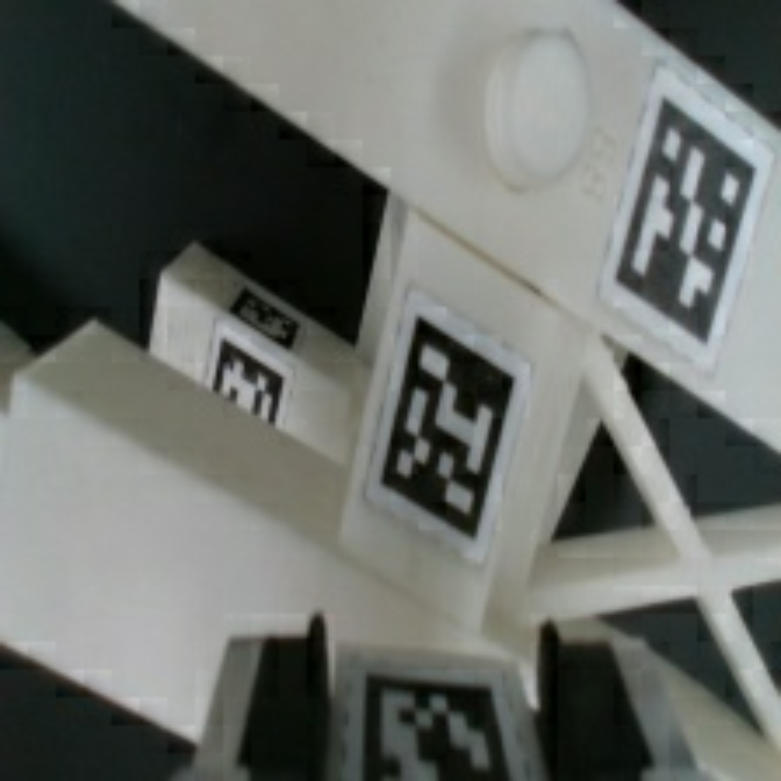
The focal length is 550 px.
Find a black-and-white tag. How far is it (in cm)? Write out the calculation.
Pixel: (695, 186)
Opposite edges: (621, 200), (752, 235)
Span in pixels = √((752 − 621)² + (235 − 200)²) = 136 px
Actual span ≈ 2.7 cm
Distance = focal length × actual span / span in pixels = 550 × 2.7 / 136 = 10.9 cm
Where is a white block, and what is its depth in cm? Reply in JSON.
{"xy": [280, 364], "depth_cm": 17.8}
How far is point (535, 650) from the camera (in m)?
0.121
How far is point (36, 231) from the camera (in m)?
0.193
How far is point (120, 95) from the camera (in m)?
0.188
